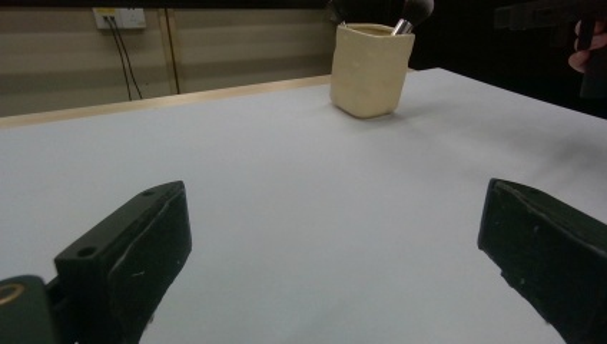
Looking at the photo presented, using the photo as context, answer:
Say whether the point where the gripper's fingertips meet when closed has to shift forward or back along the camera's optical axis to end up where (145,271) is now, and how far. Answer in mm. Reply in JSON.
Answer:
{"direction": "back", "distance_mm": 45}

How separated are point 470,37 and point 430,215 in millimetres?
966

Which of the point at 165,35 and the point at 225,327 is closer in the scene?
the point at 225,327

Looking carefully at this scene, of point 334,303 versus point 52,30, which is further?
point 52,30

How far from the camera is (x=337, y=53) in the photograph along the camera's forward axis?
0.415 m

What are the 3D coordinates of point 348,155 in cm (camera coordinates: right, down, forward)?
(4.9, -1.9, 34.3)

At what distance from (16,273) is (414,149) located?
0.365 meters

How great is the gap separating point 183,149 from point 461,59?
103.2cm

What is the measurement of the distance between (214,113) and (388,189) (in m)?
0.248

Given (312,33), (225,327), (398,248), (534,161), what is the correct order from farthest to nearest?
(312,33), (534,161), (398,248), (225,327)

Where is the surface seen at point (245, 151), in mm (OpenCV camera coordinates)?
(-63, -23, 336)

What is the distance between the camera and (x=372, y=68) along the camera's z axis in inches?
15.08

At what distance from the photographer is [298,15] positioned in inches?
64.41

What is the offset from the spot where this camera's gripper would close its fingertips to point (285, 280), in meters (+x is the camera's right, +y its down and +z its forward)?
(-0.022, 0.063, 0.090)

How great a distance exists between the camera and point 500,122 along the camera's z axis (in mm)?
456

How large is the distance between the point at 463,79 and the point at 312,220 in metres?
0.543

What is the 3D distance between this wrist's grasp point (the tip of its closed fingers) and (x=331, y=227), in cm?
13.9

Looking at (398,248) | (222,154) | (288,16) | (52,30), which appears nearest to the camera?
(398,248)

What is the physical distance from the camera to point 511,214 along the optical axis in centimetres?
7.9

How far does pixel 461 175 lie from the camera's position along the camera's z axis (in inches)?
12.83

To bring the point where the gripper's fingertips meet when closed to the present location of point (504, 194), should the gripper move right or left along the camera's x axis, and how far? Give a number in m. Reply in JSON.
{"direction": "right", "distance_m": 0.044}

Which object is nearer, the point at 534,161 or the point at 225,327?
the point at 225,327

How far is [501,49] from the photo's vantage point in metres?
0.908

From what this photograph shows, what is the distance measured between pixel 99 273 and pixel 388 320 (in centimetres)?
17.1

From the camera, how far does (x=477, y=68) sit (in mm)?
991

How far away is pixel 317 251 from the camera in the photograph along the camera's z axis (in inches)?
8.88

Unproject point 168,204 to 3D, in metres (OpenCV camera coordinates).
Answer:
(-0.034, 0.008, 0.079)
